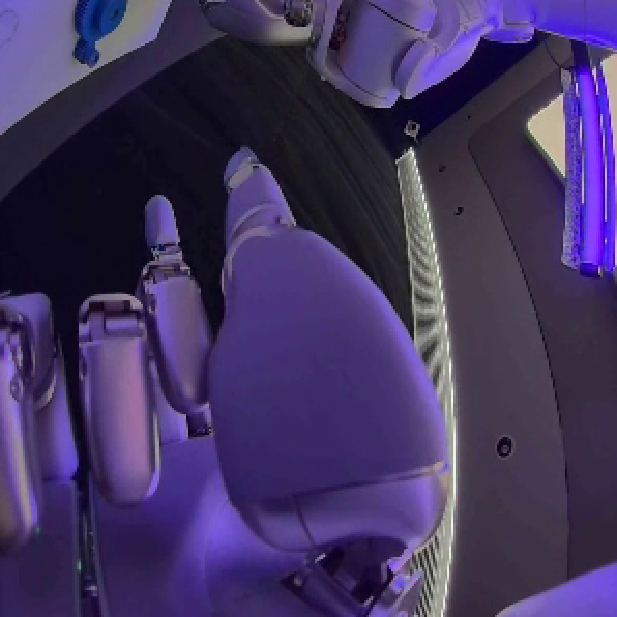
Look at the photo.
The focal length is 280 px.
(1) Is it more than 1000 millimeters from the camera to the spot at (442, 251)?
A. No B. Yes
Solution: B
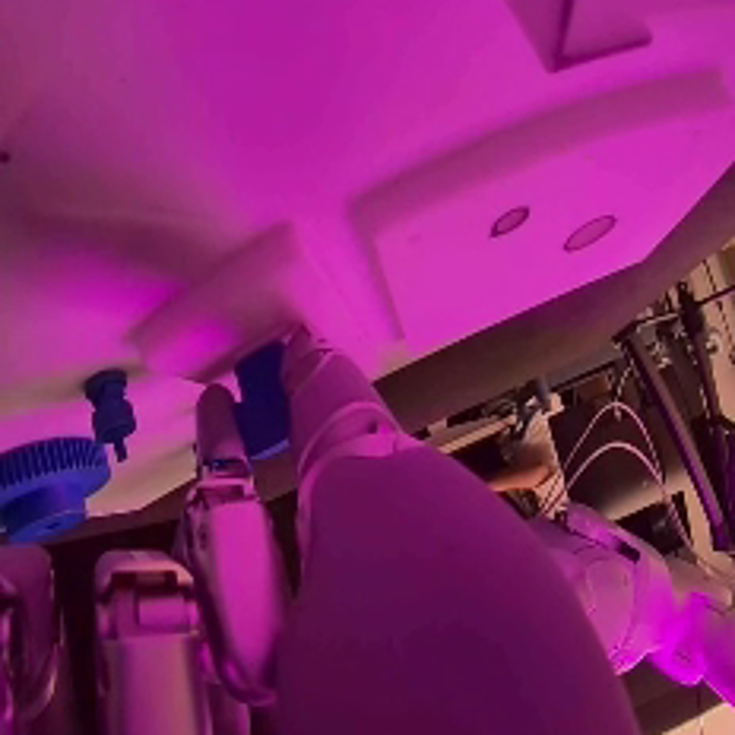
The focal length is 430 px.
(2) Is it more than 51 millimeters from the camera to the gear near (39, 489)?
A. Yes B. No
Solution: A
